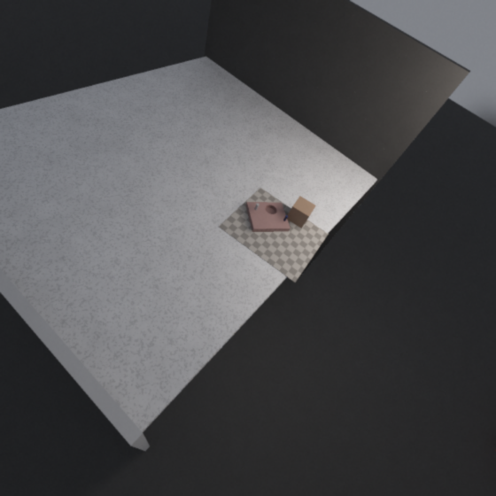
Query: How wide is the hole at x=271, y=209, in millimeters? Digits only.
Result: 37
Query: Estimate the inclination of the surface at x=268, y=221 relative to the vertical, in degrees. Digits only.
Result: 90
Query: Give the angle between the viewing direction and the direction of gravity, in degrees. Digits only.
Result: 37
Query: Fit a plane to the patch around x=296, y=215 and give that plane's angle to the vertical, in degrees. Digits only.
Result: 1
